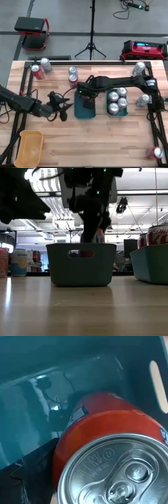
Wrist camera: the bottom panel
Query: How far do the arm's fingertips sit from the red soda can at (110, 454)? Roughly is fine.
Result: 0.05 m
